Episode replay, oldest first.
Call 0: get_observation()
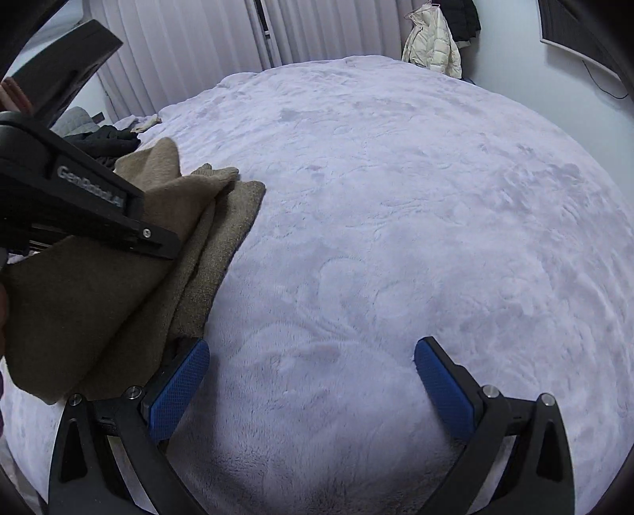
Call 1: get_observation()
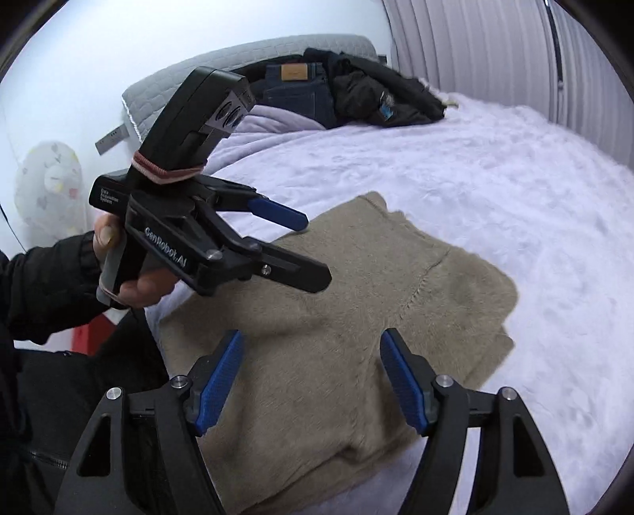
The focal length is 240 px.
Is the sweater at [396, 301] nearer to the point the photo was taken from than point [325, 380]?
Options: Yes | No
No
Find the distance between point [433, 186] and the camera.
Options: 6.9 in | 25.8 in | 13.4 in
13.4 in
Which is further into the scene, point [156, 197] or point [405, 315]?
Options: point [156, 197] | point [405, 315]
point [405, 315]
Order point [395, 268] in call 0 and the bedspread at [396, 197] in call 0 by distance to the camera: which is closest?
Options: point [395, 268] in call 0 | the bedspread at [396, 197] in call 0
point [395, 268] in call 0
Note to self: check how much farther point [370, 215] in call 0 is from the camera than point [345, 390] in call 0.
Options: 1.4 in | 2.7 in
2.7 in
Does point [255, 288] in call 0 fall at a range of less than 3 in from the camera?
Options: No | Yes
No
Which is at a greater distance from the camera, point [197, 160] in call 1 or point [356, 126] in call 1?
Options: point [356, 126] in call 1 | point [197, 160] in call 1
point [356, 126] in call 1
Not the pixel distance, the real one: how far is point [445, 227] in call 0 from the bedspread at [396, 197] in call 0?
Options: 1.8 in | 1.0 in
1.8 in
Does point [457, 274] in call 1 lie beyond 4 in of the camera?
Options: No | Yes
Yes
